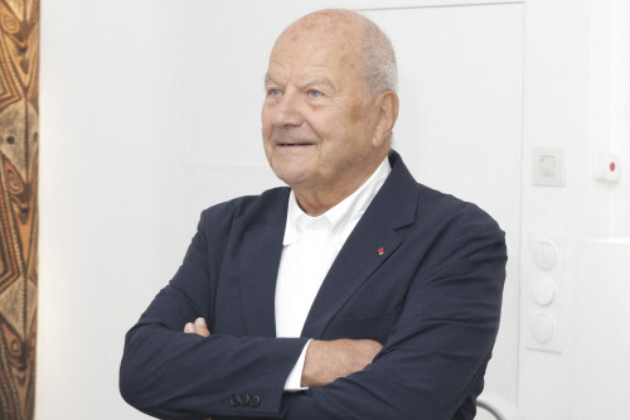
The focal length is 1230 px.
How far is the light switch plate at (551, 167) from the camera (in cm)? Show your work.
Edge pixels: (549, 147), (549, 187)
Physical size ≈ 9.8 cm
Apparent size = 187 − 147 = 40 px
Distance from the camera = focal length × physical size / apparent size = 1230 × 9.8 / 40 = 301.4 cm
